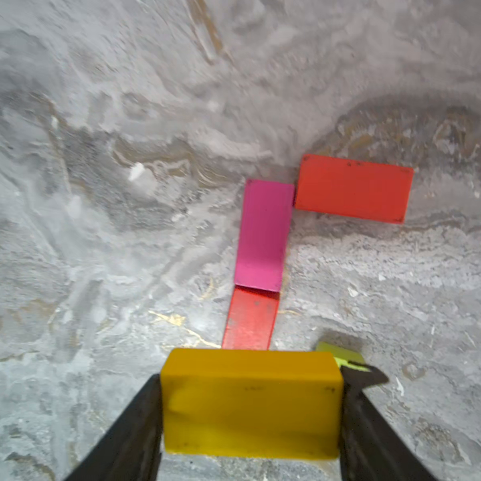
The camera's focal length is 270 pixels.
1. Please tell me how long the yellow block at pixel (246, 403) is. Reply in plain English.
My estimate is 55 mm.
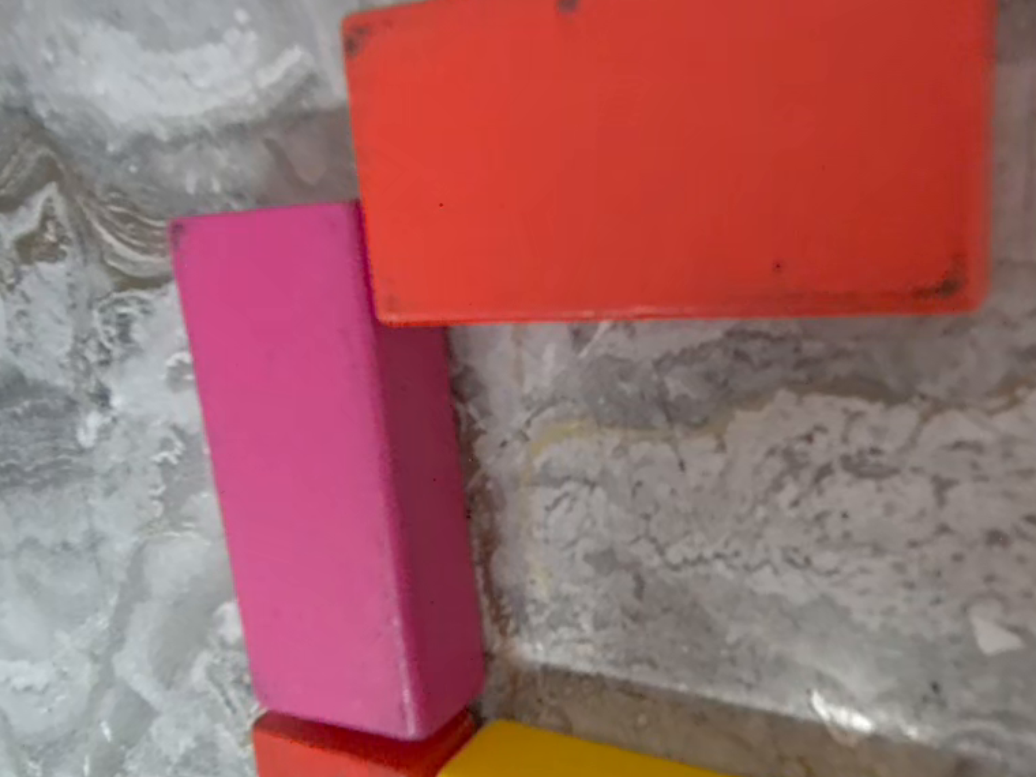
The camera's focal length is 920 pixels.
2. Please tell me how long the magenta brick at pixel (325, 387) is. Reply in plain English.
My estimate is 60 mm.
